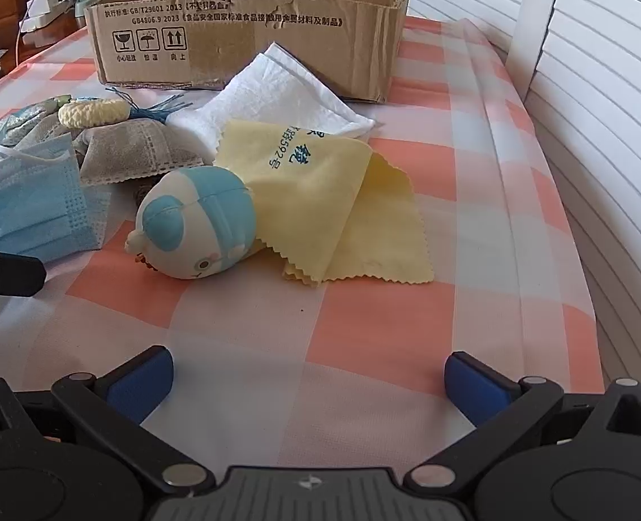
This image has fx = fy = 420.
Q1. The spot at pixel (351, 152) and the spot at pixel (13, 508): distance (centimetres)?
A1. 17.4 cm

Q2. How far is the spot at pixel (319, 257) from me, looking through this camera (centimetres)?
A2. 17.4 cm

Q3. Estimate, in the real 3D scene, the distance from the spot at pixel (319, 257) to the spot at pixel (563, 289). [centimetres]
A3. 12.2 cm

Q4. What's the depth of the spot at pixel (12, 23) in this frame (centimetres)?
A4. 64.4 cm

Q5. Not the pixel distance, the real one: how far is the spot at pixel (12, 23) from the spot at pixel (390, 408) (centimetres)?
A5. 105.2 cm

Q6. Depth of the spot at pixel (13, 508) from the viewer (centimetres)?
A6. 3.9 cm

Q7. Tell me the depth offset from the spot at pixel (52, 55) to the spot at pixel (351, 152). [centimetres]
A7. -20.4 cm

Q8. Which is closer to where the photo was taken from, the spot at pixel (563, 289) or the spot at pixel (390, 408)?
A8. the spot at pixel (390, 408)

